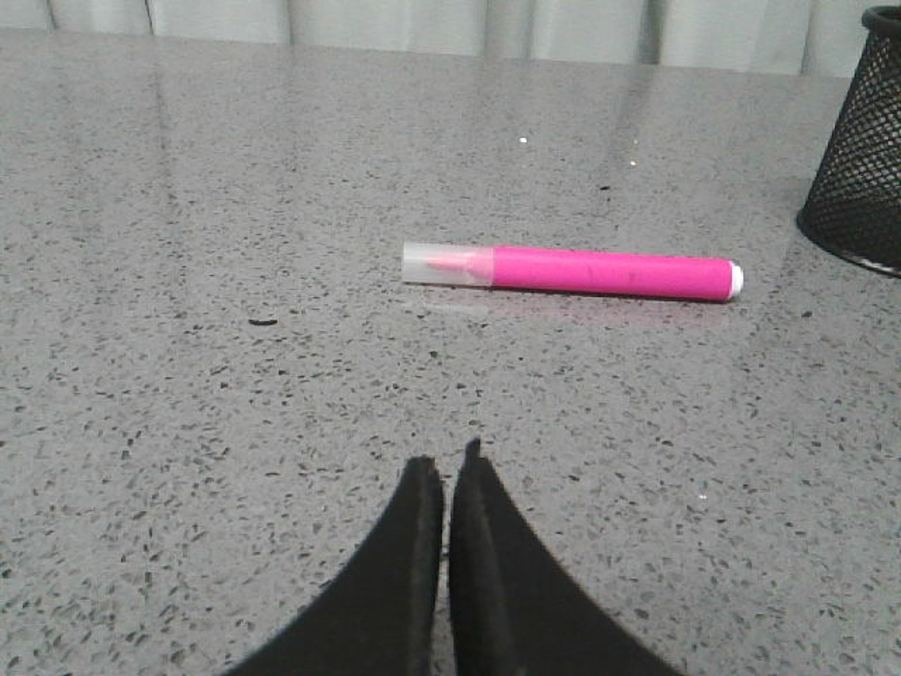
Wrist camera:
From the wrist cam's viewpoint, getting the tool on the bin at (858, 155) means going up.
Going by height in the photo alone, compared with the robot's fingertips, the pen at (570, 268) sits higher.
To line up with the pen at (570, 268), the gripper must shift right.
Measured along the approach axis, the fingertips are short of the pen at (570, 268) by 154 mm.
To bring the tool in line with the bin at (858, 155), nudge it right.
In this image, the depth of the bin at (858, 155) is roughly 293 mm.
